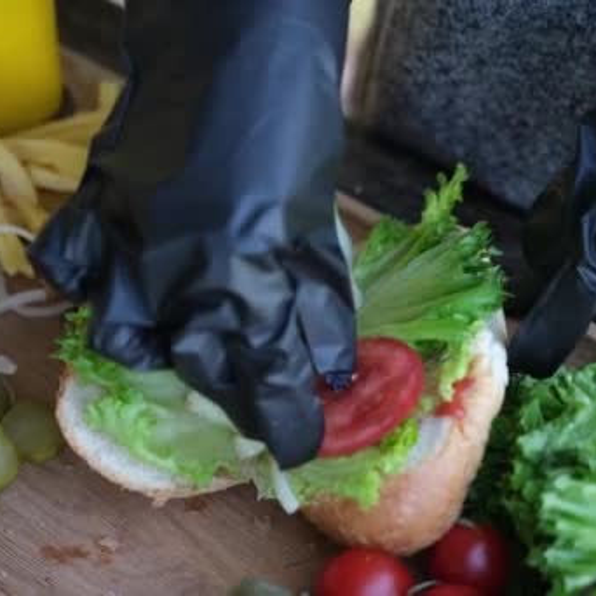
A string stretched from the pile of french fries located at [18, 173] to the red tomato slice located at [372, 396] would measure 22.3cm.
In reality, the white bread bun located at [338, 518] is 10.2cm wide.
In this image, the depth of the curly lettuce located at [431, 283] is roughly 71.6cm.
